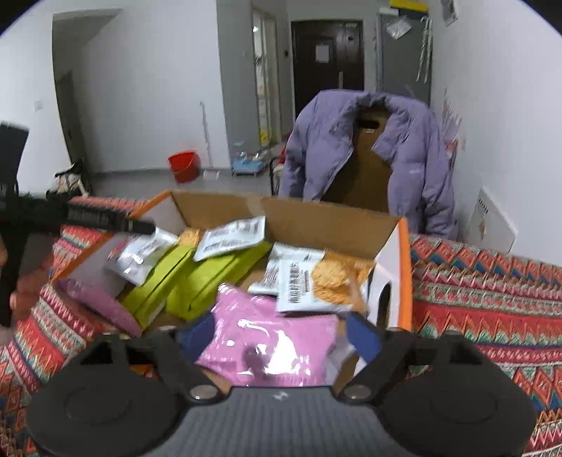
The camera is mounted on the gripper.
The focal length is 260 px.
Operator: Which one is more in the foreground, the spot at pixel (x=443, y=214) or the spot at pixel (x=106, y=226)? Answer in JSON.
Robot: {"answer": "spot at pixel (x=106, y=226)"}
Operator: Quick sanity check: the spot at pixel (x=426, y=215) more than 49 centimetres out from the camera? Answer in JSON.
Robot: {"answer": true}
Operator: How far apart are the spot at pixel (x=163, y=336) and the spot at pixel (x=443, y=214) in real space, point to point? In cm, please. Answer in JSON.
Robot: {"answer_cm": 98.3}
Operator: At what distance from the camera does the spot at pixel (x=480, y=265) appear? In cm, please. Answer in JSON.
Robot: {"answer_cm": 29.1}
